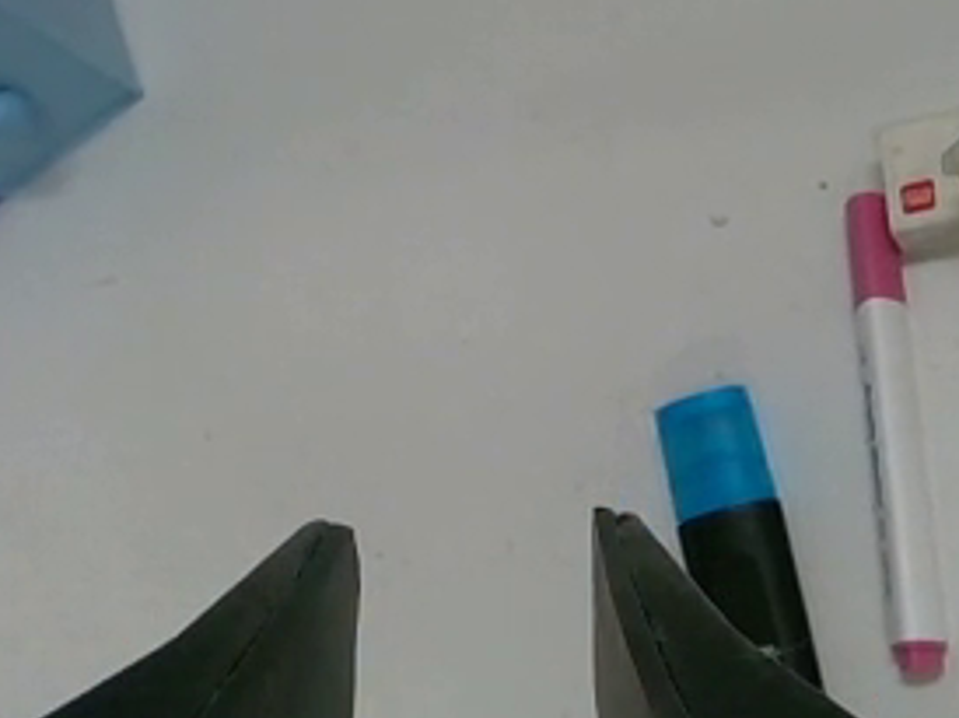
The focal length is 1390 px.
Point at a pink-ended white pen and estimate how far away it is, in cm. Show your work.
Pixel: (876, 267)
Edges: (870, 193), (923, 680)
Size in pixels = sqrt((923 - 870)**2 + (680 - 193)**2) = 490 px
Physical size ~ 12.4 cm
Distance = focal length * physical size / size in pixels = 1390 * 12.4 / 490 = 35.2 cm
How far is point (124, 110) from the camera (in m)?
0.514
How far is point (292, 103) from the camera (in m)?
0.476
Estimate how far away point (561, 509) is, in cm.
38.3
